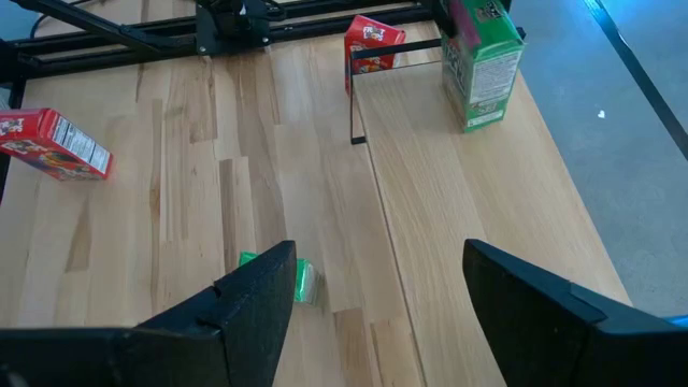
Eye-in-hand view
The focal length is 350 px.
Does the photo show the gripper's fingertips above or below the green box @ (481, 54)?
Below.
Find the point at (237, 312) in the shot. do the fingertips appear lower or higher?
Higher.
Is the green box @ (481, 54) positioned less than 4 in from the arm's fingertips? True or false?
False.
